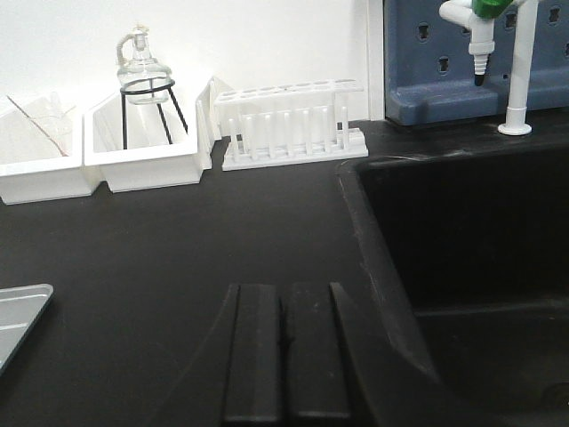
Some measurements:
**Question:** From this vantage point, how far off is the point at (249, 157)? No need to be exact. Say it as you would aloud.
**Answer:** Six hundred seventy-five millimetres.

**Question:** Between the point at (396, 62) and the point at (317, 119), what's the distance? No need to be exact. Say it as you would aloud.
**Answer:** One hundred ninety-two millimetres.

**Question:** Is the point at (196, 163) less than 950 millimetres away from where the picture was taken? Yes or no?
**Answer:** Yes.

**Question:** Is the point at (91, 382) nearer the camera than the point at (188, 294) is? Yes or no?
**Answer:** Yes.

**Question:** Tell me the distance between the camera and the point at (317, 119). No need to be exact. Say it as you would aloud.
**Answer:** Six hundred sixty-four millimetres.

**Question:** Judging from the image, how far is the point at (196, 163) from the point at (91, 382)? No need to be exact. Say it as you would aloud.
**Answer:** Three hundred forty-four millimetres.

